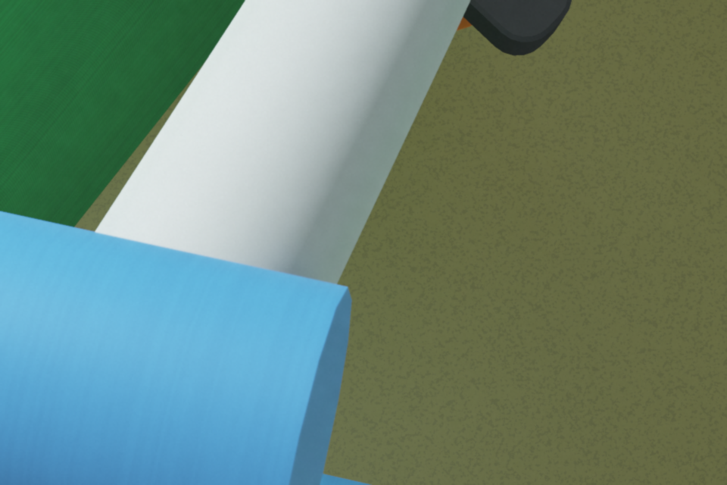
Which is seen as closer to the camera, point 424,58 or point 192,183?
point 192,183

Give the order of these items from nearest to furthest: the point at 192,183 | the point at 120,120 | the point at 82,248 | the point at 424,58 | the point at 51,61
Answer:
the point at 82,248
the point at 192,183
the point at 424,58
the point at 51,61
the point at 120,120

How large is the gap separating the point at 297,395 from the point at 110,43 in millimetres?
516

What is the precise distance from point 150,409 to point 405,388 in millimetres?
543

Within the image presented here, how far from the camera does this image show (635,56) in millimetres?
996

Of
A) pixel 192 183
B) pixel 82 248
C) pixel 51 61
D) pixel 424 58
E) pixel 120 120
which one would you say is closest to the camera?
pixel 82 248

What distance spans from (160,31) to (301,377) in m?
0.56

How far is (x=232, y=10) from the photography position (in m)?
0.99

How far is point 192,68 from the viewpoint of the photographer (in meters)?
0.98

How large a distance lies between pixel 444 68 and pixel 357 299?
13.0 centimetres

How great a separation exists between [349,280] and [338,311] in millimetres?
538

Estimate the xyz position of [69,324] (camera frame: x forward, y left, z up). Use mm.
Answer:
(391, 57, -16)

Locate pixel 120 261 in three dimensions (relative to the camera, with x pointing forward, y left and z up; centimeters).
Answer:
(40.3, 4.8, -0.4)

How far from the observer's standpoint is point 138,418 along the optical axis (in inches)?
15.14

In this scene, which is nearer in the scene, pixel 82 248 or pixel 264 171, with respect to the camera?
pixel 82 248

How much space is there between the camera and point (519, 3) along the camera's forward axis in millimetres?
803

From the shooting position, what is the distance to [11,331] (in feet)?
1.28

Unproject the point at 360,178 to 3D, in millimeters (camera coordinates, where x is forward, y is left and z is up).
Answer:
(474, 1, 15)

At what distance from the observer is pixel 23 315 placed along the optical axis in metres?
0.39

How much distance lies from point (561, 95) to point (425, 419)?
18.0 centimetres

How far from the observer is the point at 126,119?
0.94 m

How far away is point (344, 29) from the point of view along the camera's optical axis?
49.8cm
